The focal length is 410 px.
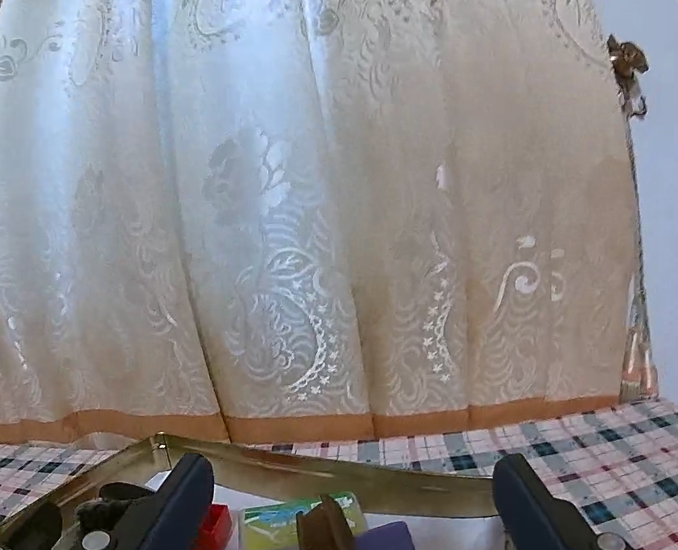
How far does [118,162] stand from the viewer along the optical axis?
1.108 ft

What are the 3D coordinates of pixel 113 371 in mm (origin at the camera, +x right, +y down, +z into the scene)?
(-244, 94, 380)

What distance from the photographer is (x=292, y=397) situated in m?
0.376

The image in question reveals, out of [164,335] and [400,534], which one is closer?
[400,534]

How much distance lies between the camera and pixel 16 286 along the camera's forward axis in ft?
1.149

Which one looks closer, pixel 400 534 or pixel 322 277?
pixel 400 534

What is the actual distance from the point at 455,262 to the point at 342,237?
104 mm

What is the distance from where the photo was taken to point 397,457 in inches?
13.52

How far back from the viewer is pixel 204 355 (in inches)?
15.01

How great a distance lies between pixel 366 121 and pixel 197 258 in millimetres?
204

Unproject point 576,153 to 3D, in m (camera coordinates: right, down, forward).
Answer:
(0.233, -0.132, 0.345)

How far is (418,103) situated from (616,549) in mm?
366

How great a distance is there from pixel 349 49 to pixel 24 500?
537 mm

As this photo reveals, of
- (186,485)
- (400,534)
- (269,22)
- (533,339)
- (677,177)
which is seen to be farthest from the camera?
(677,177)

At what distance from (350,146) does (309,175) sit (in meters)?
0.057

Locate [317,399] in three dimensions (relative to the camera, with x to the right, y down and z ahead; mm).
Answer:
(-21, 119, 376)

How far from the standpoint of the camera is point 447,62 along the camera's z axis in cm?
33.8

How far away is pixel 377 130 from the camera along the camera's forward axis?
0.363 metres

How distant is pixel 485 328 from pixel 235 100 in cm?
31.7

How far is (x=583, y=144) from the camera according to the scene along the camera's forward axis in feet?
1.126

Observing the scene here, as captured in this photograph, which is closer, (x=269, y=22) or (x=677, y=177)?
(x=269, y=22)

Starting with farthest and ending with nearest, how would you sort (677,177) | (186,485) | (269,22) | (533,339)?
(677,177)
(533,339)
(269,22)
(186,485)

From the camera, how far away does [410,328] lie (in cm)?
37.3
